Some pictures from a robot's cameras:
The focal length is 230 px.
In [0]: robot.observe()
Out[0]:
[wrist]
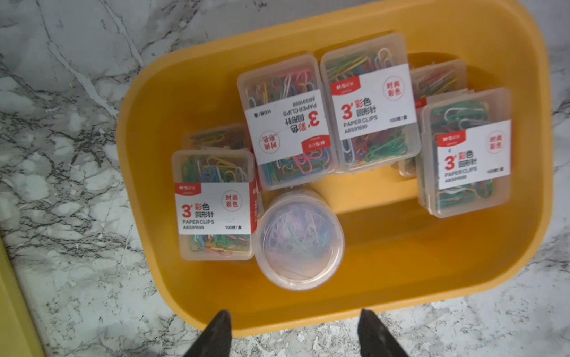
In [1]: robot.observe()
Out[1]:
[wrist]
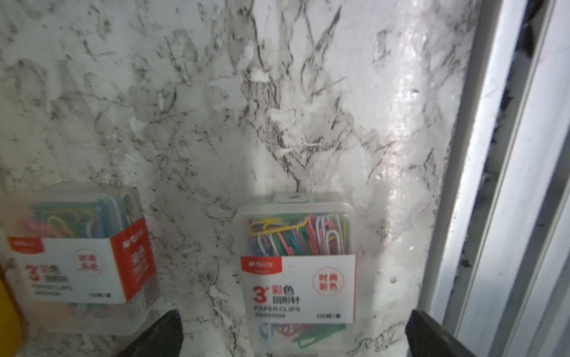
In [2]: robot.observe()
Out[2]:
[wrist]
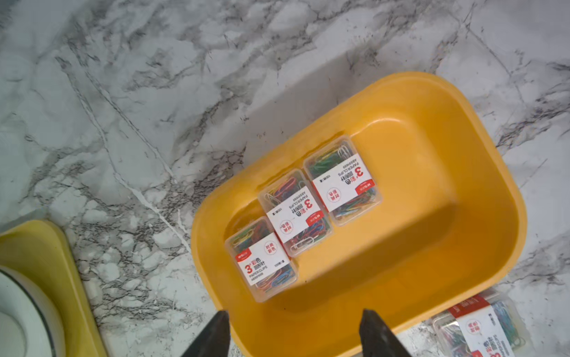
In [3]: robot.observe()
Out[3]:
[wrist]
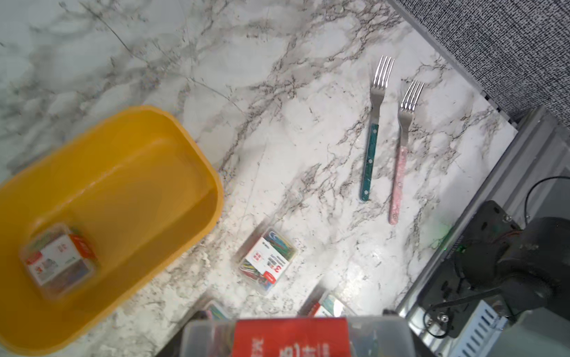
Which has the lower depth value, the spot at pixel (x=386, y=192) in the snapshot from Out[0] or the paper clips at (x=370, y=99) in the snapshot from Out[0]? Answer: Looks like the paper clips at (x=370, y=99) in the snapshot from Out[0].
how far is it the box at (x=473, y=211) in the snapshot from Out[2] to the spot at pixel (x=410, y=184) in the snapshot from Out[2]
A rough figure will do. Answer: Straight line: 6 centimeters.
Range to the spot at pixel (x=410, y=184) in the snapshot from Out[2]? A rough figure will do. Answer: Looks like 22 centimeters.
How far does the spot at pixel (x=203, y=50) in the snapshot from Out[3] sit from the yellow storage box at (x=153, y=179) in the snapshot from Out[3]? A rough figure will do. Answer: Close to 19 centimeters.
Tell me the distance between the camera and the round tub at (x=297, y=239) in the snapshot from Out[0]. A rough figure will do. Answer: About 15 centimeters from the camera.
